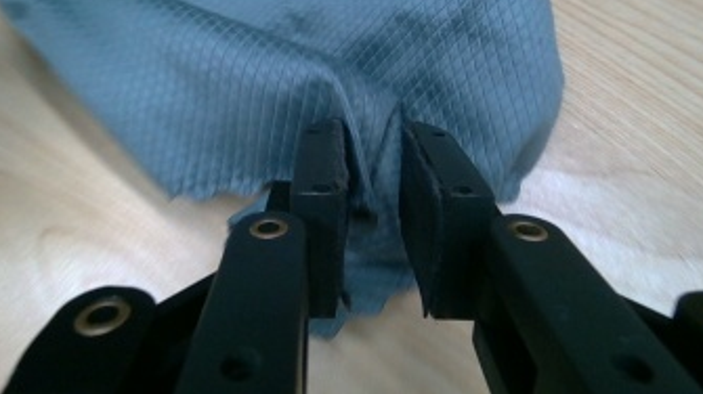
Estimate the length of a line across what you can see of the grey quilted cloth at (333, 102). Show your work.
Real size: about 12.6 cm
Endpoints: (84, 102), (559, 102)
Size in the image = 559 - 84 = 475 px
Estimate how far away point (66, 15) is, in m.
0.136
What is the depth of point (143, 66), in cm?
11.9
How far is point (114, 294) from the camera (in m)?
0.061
